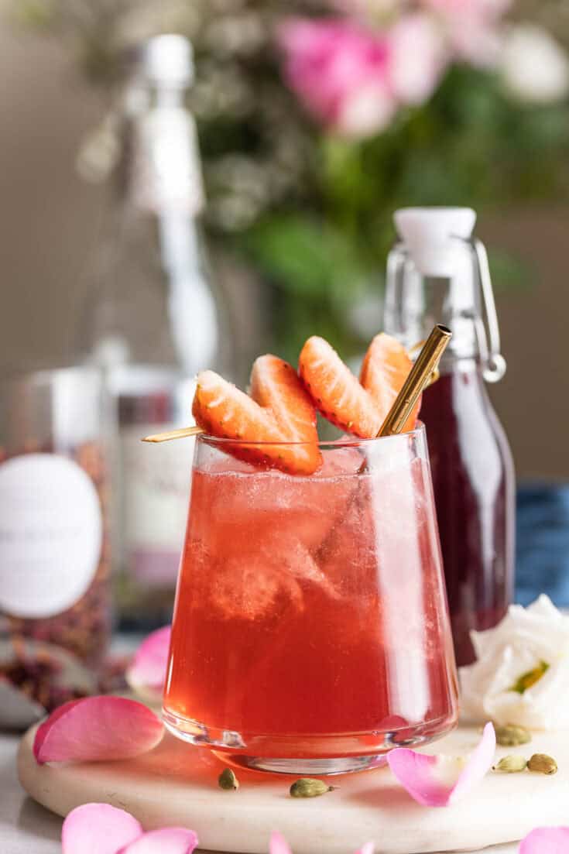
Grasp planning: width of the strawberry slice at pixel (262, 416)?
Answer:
Roughly 32 mm.
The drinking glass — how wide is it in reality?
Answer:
Roughly 83 mm.
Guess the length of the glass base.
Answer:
Roughly 86 mm.
